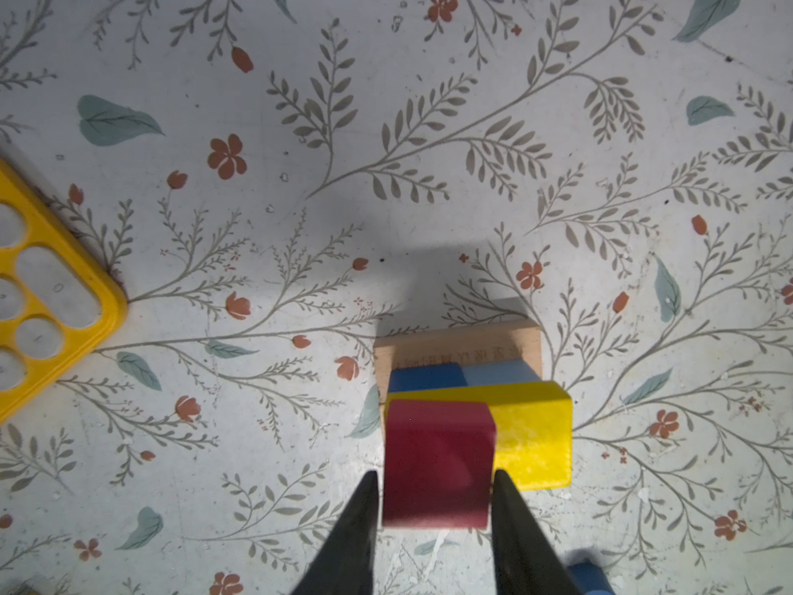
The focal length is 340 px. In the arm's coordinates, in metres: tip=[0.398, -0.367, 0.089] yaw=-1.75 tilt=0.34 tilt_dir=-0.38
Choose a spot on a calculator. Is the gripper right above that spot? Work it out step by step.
Calculator: at (41, 303)
Where the gripper would land: (431, 493)
Gap right in the picture ≈ -0.157 m
Gap up in the picture ≈ 0.043 m
Picture right, in the arm's axes = (cos(yaw), sin(yaw)) = (cos(-1.75), sin(-1.75)) = (-0.178, -0.984)
Picture up, in the arm's axes = (-sin(yaw), cos(yaw)) = (0.984, -0.178)
Move = gap right × picture right + gap up × picture up = -0.157 × (-0.178, -0.984) + 0.043 × (0.984, -0.178) = (0.070, 0.147) m
New position = tip + move = (0.398, -0.367) + (0.070, 0.147) = (0.468, -0.220) m
Length of the move = √(0.070² + 0.147²) = 0.163 m
Lined up (within 0.02 m)? 0.163 ≥ 0.02, so no
